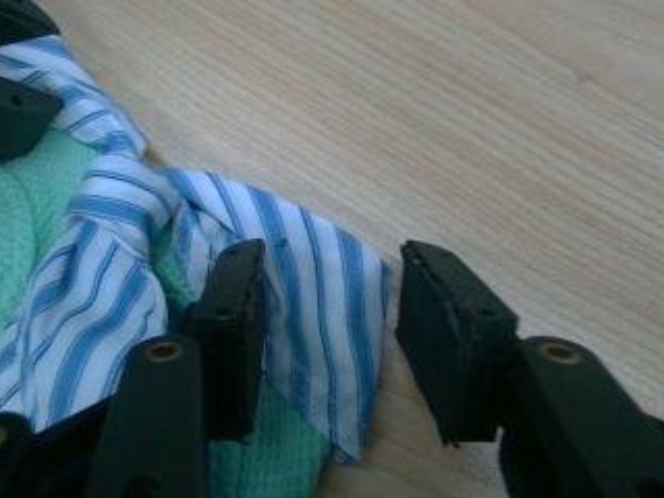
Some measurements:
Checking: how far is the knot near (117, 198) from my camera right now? Its depth is about 3.6 inches.
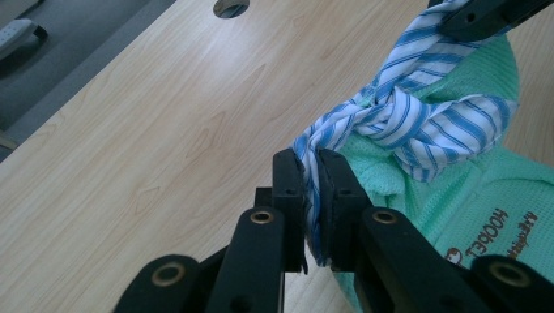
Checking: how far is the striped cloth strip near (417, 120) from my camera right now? Its depth is about 3.8 inches.
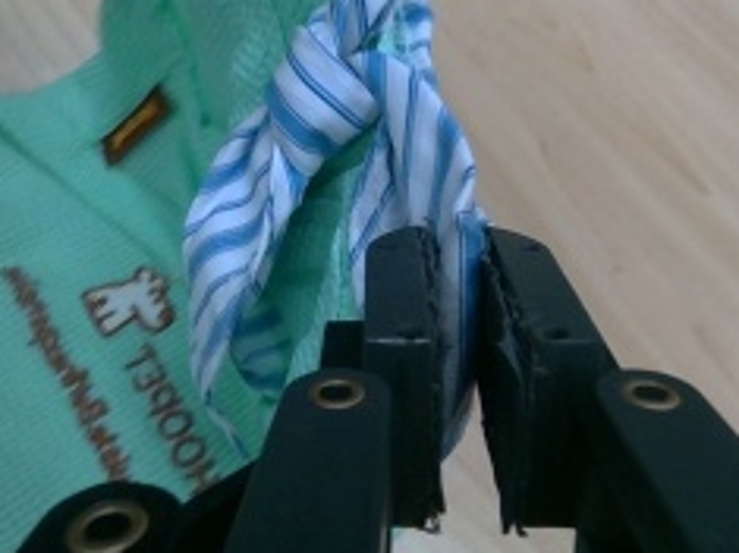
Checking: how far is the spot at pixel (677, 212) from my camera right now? Its depth is about 10.6 inches.
